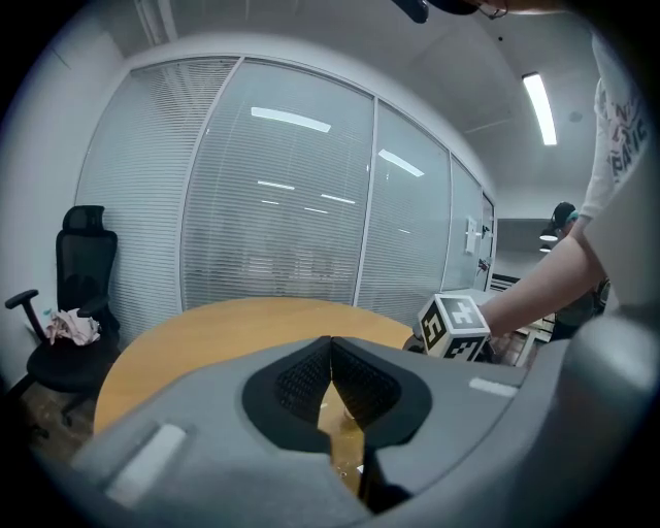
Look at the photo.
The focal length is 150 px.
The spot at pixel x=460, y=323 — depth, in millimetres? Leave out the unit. 147
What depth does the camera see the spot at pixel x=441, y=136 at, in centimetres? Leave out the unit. 132.6
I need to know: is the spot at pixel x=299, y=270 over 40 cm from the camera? yep
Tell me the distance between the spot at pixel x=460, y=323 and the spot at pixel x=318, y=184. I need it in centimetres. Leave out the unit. 95.7
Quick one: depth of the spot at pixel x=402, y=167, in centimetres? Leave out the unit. 111.8
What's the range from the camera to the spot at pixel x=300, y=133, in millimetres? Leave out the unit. 810
